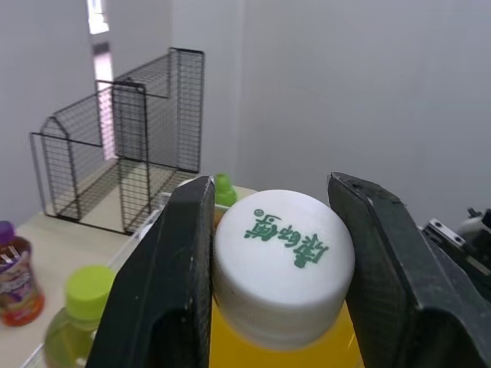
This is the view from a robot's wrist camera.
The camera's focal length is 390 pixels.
Someone behind the camera is looking at the red bottle at 19,296. Which way should they turn their head to see the white cap at 283,248, left or right? Answer in JSON. Answer: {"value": "right"}
On a crowded shelf, which would be easier to squeeze into a gap, the red bottle at 19,296 or the white cap at 283,248? Answer in JSON. Answer: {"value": "the white cap"}
For someone facing the lens head-on, which arm, left or right, would have to reach across their body to touch the red bottle at 19,296? Answer in JSON. Answer: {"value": "left"}
Would a sticker reading 'bigger of the pair' be misplaced if it went on the white cap at 283,248 rather than the red bottle at 19,296? Answer in JSON. Answer: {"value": "yes"}
Suppose someone stood far beyond both objects, looking straight back toward the camera. Which would be farther from them, the red bottle at 19,296 or the white cap at 283,248? Answer in JSON. Answer: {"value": "the white cap"}
